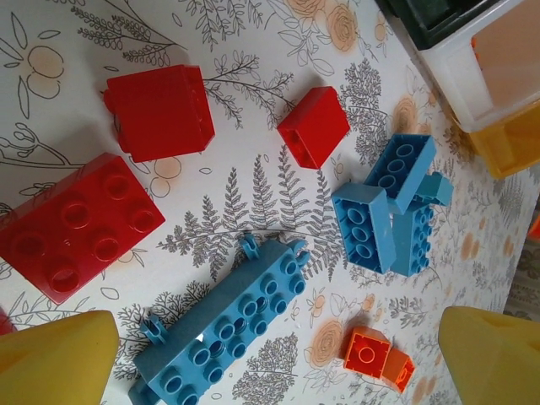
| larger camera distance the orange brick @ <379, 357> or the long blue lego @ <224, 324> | the orange brick |
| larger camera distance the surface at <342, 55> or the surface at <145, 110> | the surface at <342, 55> |
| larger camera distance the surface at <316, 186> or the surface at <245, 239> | the surface at <316, 186> |
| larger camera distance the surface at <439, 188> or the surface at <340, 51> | the surface at <439, 188> |
